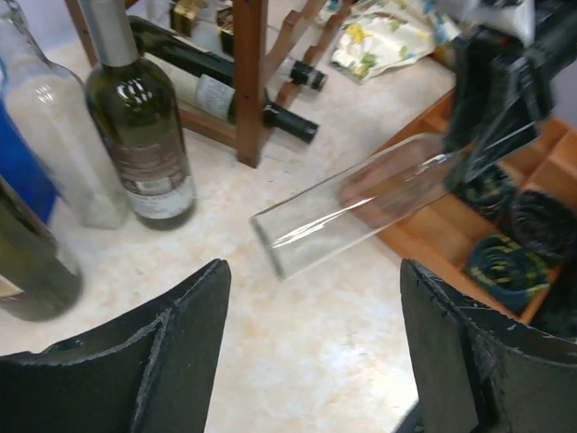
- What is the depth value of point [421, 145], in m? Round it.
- Estimated at 0.41 m.
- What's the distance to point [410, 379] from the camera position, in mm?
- That's 424 mm.
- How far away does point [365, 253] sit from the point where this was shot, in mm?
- Its depth is about 497 mm.
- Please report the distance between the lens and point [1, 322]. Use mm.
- It's about 421 mm away.
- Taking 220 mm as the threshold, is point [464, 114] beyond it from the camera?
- Yes.
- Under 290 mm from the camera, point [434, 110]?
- No.
